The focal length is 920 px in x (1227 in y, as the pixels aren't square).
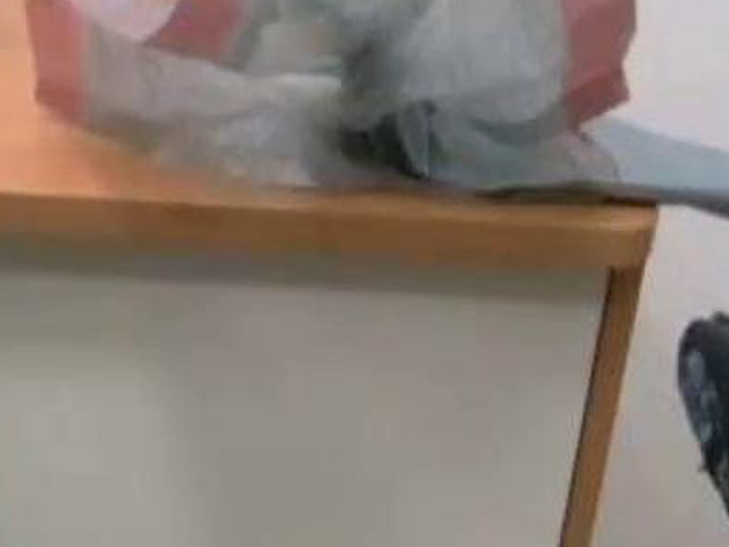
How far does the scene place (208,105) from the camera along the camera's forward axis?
0.348 meters

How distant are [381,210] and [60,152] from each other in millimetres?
128

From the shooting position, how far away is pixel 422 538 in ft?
1.351

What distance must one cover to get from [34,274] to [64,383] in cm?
3.9

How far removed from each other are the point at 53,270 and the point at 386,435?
0.148 meters

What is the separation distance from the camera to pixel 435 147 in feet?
1.161

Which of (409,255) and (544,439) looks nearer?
(409,255)

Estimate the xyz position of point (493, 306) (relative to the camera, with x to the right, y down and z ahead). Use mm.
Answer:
(50, 10, 377)

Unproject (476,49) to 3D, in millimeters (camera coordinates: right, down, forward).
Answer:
(39, -60, 340)

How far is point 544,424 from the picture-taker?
1.311 ft

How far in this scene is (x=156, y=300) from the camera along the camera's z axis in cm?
35.3

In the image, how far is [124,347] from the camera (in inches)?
14.10

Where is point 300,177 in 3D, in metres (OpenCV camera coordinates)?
(-0.026, -0.028, 0.349)

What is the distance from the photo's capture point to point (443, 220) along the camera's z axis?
34.4cm

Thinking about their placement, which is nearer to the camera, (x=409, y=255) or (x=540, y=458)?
(x=409, y=255)

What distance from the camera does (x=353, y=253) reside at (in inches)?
14.12

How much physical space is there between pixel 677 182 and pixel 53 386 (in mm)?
258

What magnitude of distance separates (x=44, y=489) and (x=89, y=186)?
0.110 meters

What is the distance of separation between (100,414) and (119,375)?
0.65 inches

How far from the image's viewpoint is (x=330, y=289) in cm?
36.3
